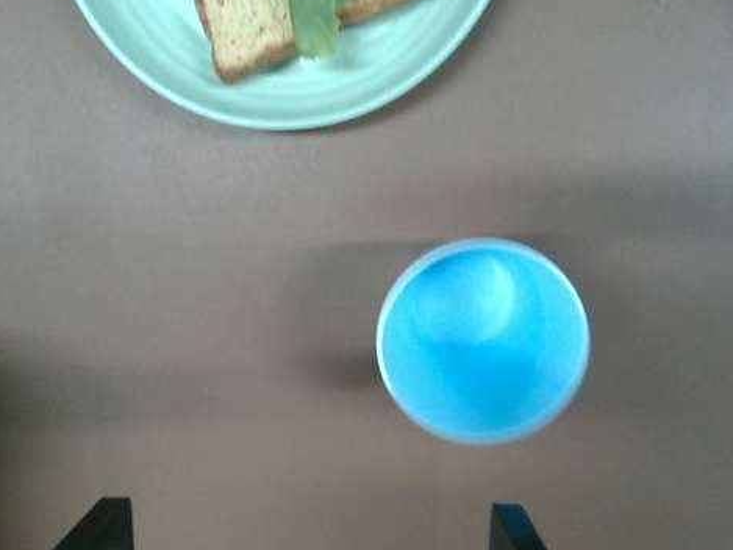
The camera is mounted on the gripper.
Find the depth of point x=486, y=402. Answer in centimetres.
~25.6cm.
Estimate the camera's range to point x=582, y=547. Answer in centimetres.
~32.5cm.
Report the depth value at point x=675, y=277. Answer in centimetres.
~29.7cm.
